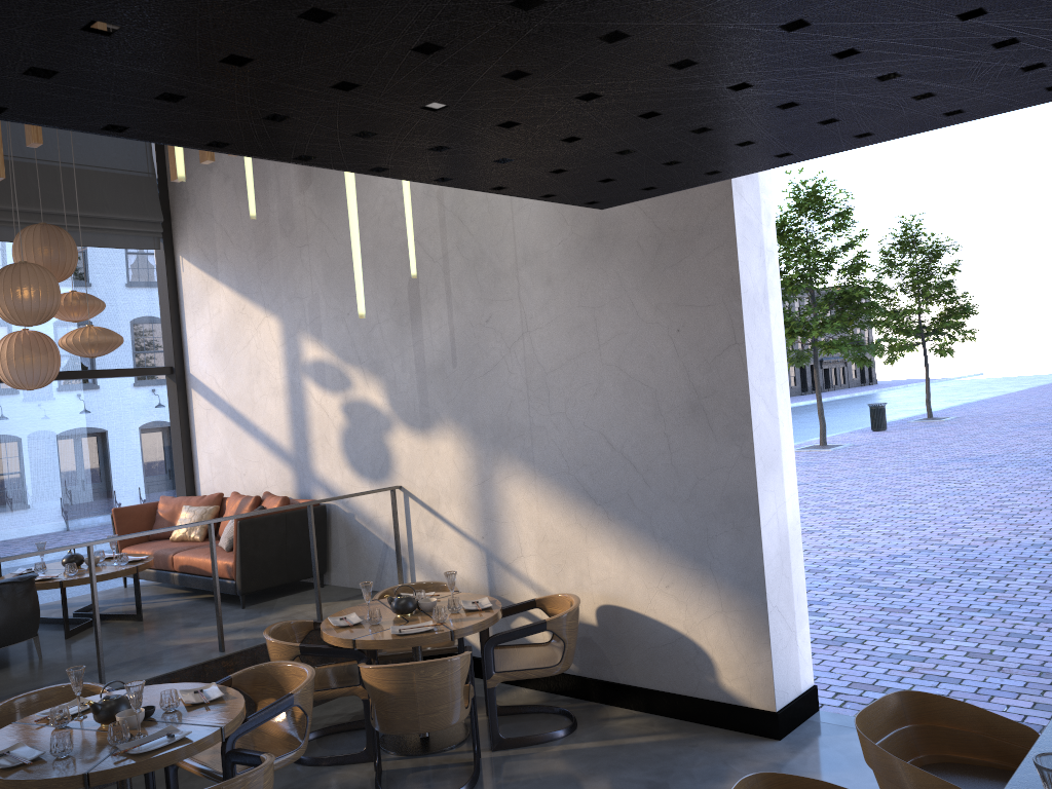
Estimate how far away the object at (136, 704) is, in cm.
380.4
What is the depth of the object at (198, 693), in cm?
424.4
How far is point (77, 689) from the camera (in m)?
4.077
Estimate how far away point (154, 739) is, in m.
3.673
